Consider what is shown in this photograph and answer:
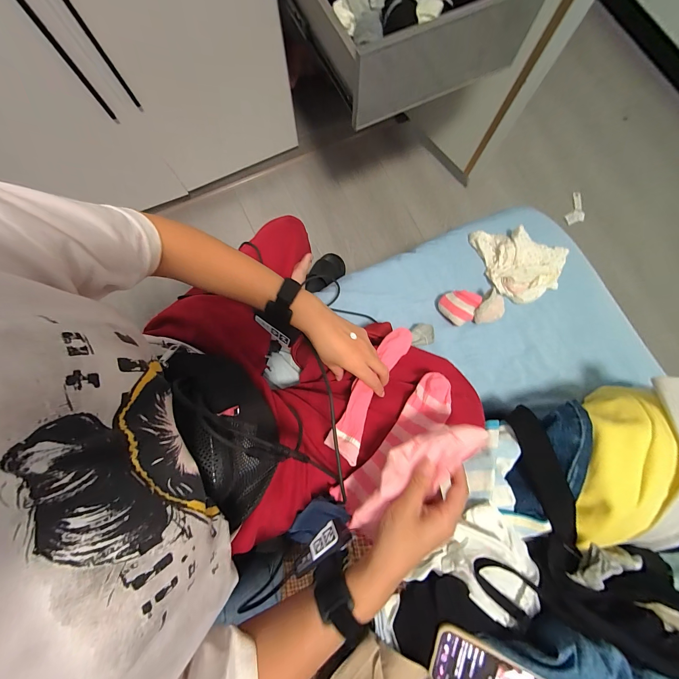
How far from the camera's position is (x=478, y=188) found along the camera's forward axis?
3.802 ft

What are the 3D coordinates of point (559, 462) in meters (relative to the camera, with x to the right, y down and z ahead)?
(0.325, 0.182, 0.424)

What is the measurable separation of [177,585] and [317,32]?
891 millimetres

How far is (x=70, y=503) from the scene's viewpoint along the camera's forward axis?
0.180 metres

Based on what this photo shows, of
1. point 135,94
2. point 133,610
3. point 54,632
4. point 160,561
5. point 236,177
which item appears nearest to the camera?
point 54,632

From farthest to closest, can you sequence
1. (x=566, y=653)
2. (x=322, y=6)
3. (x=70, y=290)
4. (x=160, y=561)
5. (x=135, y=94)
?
(x=135, y=94) → (x=322, y=6) → (x=566, y=653) → (x=70, y=290) → (x=160, y=561)

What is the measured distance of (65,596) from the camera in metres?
0.165

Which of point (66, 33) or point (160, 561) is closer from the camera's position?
point (160, 561)

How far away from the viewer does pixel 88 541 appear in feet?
0.585

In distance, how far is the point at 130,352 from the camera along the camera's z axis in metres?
0.254

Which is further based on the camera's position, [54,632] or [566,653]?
[566,653]

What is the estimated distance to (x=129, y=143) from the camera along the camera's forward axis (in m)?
0.829

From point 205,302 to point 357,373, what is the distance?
29.9 centimetres

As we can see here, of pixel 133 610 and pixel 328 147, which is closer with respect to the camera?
pixel 133 610

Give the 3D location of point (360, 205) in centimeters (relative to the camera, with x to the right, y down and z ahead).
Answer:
(8.7, -54.7, 117.0)

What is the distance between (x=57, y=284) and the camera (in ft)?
0.769

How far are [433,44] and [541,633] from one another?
92.8cm

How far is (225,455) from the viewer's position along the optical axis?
0.976 feet

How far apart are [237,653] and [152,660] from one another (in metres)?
0.108

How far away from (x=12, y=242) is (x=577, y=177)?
1.861 metres

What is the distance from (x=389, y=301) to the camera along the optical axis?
2.051 ft

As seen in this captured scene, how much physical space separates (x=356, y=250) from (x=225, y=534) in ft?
3.433

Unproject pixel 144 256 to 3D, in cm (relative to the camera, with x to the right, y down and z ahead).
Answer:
(-20.5, -8.8, 30.2)
